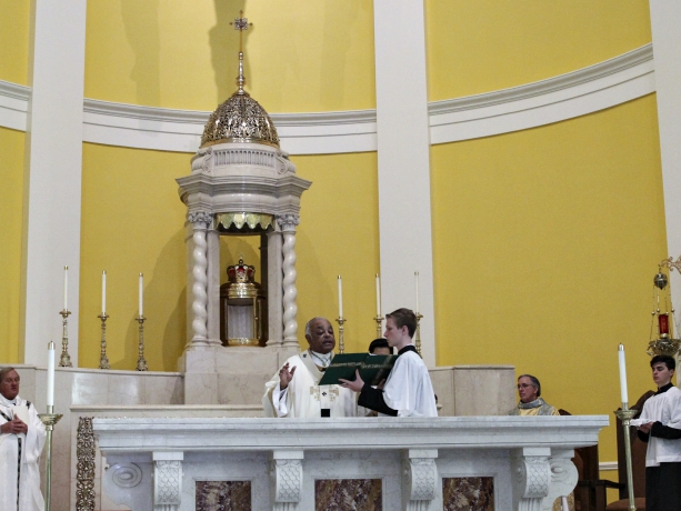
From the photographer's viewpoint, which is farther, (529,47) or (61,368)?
(529,47)

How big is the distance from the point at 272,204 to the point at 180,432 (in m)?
5.76

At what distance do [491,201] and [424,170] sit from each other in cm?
83

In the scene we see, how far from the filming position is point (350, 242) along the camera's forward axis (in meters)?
13.4

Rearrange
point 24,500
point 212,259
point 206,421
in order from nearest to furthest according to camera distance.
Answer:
point 206,421 → point 24,500 → point 212,259

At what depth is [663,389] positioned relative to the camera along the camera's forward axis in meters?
8.94

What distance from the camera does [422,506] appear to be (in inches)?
261

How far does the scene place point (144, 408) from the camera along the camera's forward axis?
10249 mm

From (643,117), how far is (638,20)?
1030 mm

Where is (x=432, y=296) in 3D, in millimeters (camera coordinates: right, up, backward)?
(996, -439, -12947)

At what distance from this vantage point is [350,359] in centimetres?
674

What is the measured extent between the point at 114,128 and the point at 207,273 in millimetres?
2398

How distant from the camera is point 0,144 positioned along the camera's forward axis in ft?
40.5

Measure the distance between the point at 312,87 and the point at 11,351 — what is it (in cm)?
461

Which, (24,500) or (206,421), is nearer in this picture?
(206,421)

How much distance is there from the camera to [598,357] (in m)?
12.1

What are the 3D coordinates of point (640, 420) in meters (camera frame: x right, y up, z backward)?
(2.22, -1.22, -8.86)

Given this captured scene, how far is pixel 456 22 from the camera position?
1365 centimetres

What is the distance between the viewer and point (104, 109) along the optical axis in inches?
519

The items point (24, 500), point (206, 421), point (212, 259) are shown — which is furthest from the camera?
point (212, 259)

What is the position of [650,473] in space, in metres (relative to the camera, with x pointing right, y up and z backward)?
(2.30, -1.62, -8.86)

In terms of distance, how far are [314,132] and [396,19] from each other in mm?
1581
